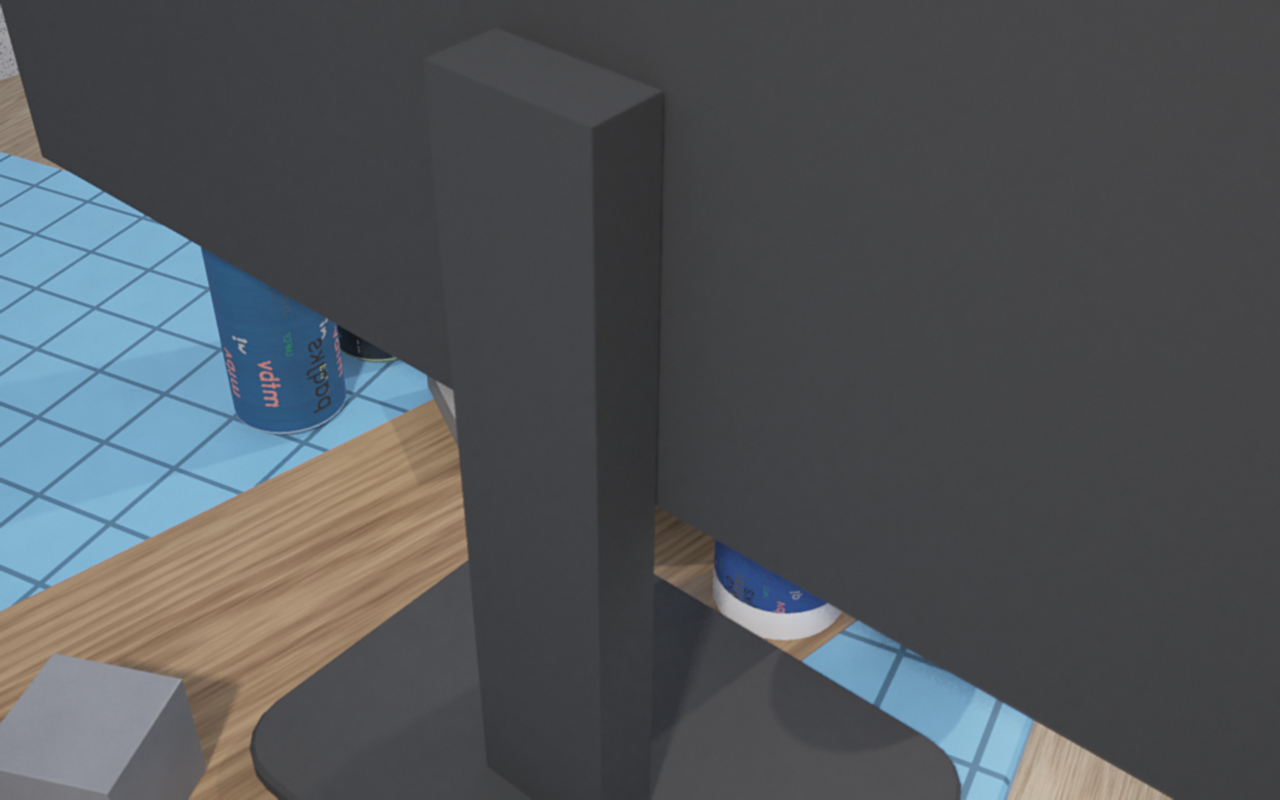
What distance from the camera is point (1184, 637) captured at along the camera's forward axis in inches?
12.37

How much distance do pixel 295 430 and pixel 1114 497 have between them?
0.450 meters

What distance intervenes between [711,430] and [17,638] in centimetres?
33.9

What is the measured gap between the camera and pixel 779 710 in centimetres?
53.7

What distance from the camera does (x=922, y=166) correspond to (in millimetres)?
301

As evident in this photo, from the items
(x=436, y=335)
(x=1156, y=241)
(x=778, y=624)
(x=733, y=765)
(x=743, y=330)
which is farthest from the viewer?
(x=778, y=624)

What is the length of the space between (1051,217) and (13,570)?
1.587 ft

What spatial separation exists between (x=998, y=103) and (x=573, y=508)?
0.564ft

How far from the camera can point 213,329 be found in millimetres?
748

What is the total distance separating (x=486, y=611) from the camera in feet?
1.514

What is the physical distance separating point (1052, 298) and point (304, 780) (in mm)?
334

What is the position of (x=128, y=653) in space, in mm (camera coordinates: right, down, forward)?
(-202, 100, 570)

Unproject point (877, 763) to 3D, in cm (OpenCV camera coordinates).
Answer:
(8.5, 13.0, 51.8)

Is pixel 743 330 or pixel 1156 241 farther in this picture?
pixel 743 330

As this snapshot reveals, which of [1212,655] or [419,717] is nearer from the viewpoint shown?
[1212,655]

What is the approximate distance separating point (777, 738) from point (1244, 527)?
265 millimetres

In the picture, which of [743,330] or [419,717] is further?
[419,717]

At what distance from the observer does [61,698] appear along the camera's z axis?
48.8cm

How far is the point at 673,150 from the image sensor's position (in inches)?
13.66

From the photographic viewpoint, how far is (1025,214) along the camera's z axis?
0.290 m

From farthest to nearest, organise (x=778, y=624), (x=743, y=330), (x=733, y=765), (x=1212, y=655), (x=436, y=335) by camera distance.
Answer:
(x=778, y=624) → (x=733, y=765) → (x=436, y=335) → (x=743, y=330) → (x=1212, y=655)

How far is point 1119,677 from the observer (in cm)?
33.2

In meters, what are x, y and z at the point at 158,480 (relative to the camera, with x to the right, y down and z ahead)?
(-0.218, 0.036, 0.654)
